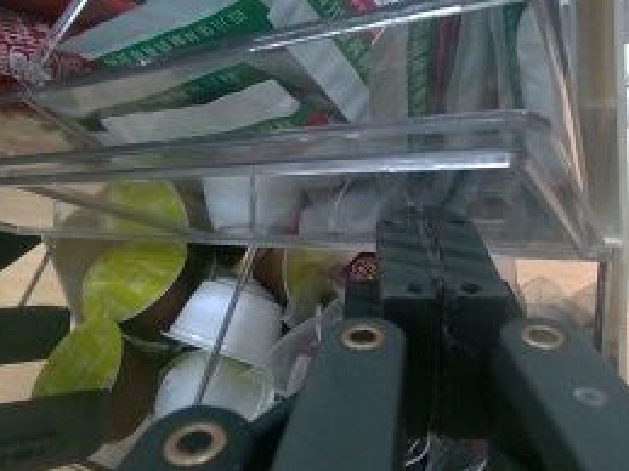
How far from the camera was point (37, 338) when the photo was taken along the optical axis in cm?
25.3

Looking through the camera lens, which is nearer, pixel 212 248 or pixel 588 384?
pixel 588 384

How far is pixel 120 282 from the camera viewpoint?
0.248 m

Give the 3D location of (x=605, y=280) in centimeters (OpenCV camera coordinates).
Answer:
(7.7, 1.2, 13.2)

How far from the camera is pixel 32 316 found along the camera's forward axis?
0.826 ft

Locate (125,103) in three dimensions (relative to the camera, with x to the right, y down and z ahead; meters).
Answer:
(-0.046, -0.032, 0.133)

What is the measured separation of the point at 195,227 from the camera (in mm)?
207

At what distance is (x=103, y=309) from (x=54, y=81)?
5.12 inches

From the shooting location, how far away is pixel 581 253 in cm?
12.9

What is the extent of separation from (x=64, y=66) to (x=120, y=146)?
28 mm

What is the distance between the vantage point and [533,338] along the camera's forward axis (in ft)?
0.231

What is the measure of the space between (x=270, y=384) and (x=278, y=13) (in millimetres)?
156

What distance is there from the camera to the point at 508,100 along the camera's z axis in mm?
117

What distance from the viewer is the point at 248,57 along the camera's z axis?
10.8 centimetres

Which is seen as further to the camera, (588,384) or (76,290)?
(76,290)

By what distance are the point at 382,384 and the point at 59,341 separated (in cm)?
23.2

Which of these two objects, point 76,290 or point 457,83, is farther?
point 76,290
